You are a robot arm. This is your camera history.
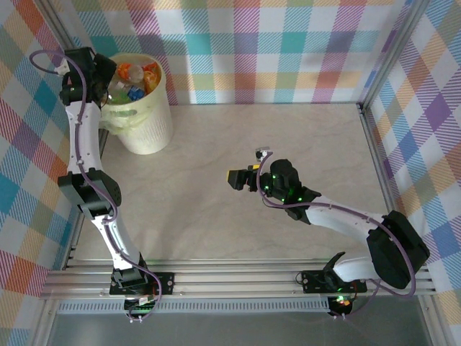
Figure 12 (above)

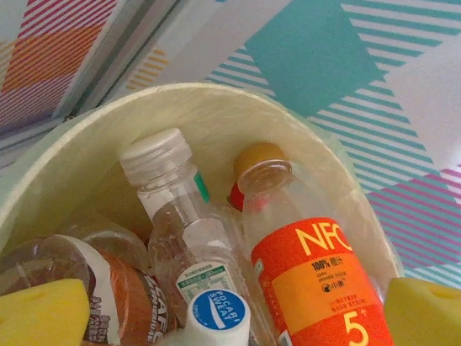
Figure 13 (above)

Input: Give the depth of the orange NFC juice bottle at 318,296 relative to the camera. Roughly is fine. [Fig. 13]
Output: ~16 cm.
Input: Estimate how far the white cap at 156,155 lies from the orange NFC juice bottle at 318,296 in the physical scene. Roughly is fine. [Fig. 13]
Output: ~11 cm.
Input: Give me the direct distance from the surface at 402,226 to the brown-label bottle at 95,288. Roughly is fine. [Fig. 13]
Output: ~27 cm.
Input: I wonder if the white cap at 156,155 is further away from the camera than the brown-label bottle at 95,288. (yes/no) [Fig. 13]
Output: Yes.
